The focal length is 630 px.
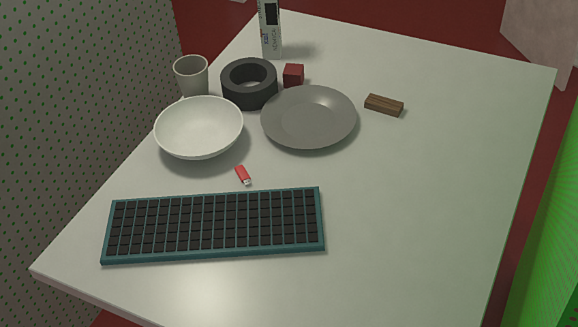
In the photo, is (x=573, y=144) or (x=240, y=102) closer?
(x=573, y=144)

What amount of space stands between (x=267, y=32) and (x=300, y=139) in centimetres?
27.5

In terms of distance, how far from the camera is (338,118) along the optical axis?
121.9cm

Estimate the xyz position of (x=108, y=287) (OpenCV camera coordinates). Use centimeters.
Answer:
(-28.1, 19.3, 98.4)

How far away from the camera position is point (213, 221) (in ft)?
3.434

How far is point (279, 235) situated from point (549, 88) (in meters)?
0.640

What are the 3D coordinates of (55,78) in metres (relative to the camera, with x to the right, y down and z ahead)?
(-0.502, -0.183, 1.363)

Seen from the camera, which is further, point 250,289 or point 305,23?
point 305,23

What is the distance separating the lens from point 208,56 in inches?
102.32

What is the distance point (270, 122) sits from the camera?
1.212 metres

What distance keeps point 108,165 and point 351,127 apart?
0.732 metres

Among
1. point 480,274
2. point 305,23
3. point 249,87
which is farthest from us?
point 305,23

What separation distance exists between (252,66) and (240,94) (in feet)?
0.310

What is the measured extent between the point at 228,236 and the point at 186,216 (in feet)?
0.279

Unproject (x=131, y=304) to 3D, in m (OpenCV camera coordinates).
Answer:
(-0.239, 0.214, 0.960)

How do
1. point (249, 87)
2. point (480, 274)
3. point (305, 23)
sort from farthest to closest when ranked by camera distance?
point (305, 23) → point (249, 87) → point (480, 274)

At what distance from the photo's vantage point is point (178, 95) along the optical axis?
1836 millimetres

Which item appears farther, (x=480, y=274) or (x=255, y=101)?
(x=255, y=101)

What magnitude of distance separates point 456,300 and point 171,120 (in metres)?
0.620

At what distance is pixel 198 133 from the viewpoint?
1214 mm

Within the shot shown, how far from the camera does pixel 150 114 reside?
5.694 ft

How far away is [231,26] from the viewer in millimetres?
2739

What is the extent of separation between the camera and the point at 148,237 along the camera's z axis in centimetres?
102.7
